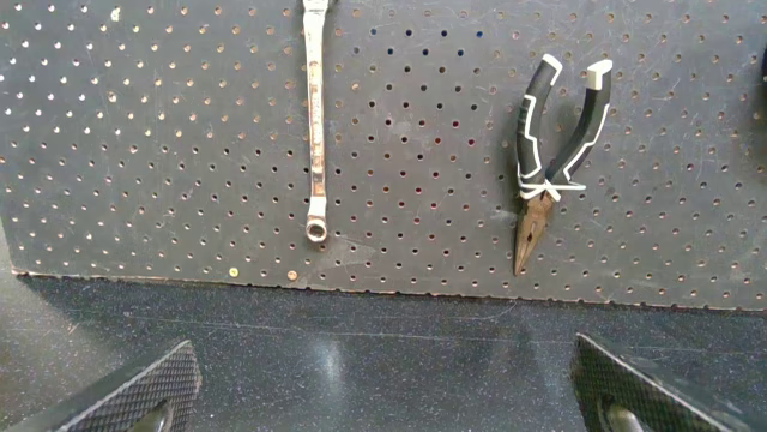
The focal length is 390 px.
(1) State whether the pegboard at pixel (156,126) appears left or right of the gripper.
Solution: left
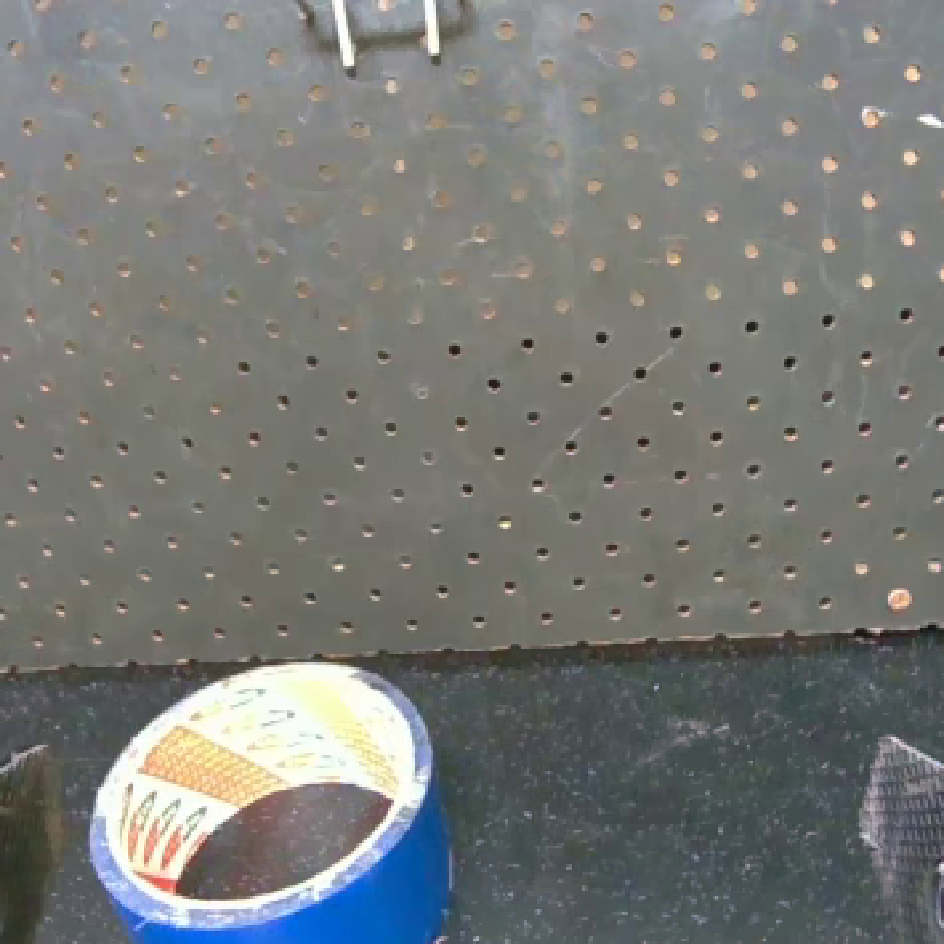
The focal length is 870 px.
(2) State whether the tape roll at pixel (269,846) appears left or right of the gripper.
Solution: left
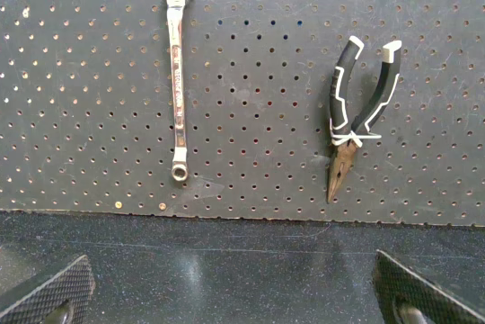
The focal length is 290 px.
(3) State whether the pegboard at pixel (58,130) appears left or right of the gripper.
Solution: left
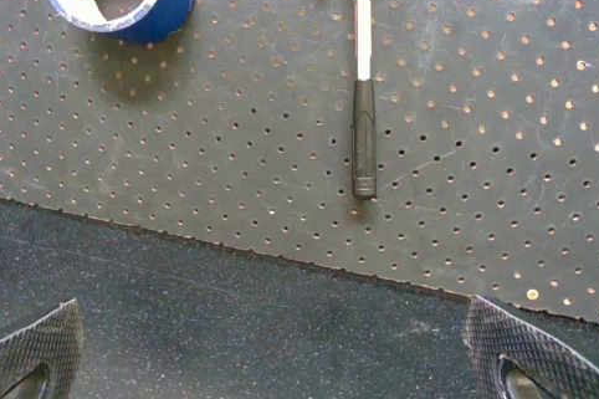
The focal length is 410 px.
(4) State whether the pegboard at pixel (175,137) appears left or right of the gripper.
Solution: left
